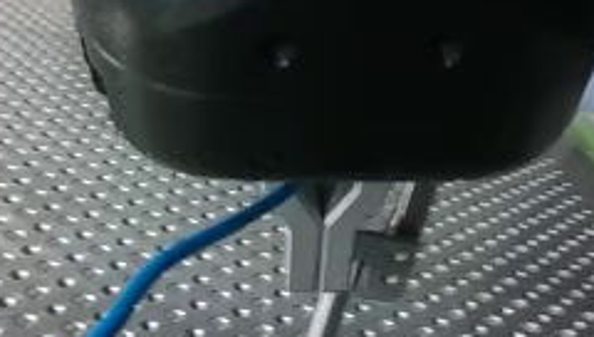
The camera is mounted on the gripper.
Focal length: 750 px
> how far away is the surface at column 147, row 234 from the camera in this shot
Use millimetres. Format: JSON
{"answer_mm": 381}
> What's the distance to the surface at column 77, row 63 from the camera position in millimetres? Format: JSON
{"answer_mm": 557}
> how far the surface at column 147, row 234 from the surface at column 164, row 306
Use millimetres. Format: JSON
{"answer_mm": 60}
> Which is nearest the camera out of the surface at column 164, row 306 and the surface at column 206, row 194? Format: JSON
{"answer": "surface at column 164, row 306"}
> The surface at column 243, row 236 is further than the surface at column 186, row 313 by how much in millimetres? Format: JSON
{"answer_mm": 68}
